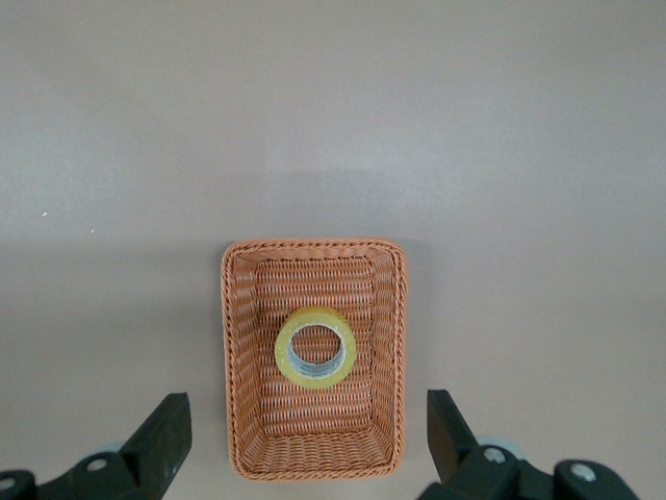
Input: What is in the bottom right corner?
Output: It is a black gripper finger with metal screws.
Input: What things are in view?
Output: A woven basket, a roll of tape inside it, a plain pale surface and two black gripper fingers are in view.
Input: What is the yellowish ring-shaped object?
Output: A roll of tape.
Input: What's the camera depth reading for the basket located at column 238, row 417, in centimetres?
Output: approximately 55.7 cm
